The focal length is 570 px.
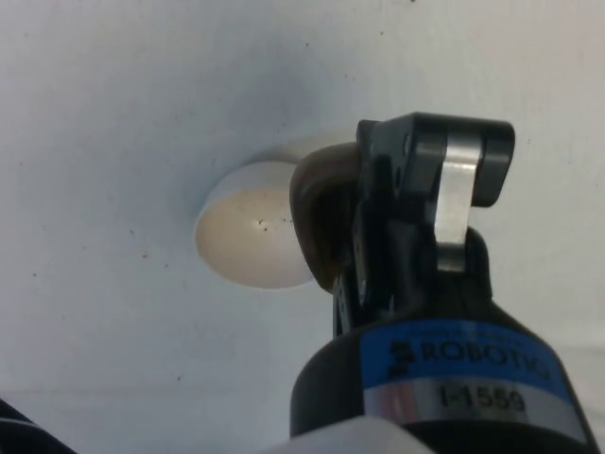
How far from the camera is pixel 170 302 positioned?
57.6cm

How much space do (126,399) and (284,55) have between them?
505mm

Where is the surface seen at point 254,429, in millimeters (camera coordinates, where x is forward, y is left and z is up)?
(784, 67, -261)

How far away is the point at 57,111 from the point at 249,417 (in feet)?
1.596

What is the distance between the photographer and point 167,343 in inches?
24.80

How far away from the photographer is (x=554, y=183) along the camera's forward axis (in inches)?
18.71

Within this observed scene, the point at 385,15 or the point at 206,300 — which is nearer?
the point at 385,15

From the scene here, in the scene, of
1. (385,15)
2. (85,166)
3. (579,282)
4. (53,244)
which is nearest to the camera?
(385,15)

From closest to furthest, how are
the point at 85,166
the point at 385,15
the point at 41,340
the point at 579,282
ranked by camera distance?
the point at 385,15 < the point at 85,166 < the point at 579,282 < the point at 41,340

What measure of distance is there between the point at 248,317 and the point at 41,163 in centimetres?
25.3

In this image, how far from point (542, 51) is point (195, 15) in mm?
230

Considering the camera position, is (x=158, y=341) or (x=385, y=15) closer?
(x=385, y=15)

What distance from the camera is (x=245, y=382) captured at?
694 millimetres

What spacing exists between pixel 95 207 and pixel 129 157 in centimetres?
6.5

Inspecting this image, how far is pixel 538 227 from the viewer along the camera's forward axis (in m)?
0.513

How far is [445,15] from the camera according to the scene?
369mm

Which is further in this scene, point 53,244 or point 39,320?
point 39,320

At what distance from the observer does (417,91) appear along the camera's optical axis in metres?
0.409

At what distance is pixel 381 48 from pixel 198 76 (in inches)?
4.94

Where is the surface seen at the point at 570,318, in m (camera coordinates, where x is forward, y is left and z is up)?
(0.615, -0.282, -0.085)

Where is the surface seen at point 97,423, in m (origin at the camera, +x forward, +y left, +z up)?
(0.759, 0.270, -0.243)

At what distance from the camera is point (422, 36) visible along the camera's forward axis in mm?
379

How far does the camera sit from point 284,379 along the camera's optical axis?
691 millimetres
